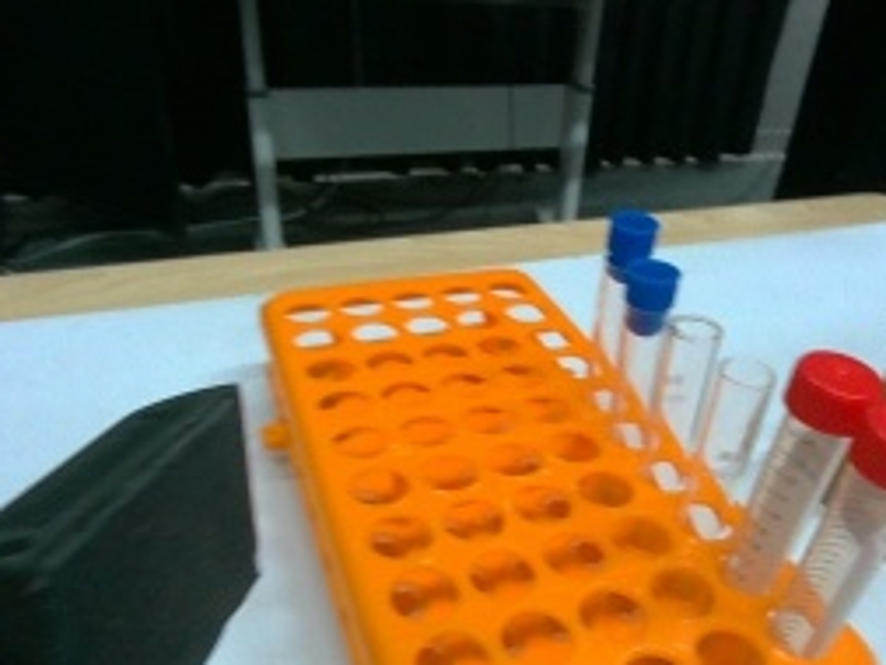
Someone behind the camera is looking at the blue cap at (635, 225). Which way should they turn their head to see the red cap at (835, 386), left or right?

right

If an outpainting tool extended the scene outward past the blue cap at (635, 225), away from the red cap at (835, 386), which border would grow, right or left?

left

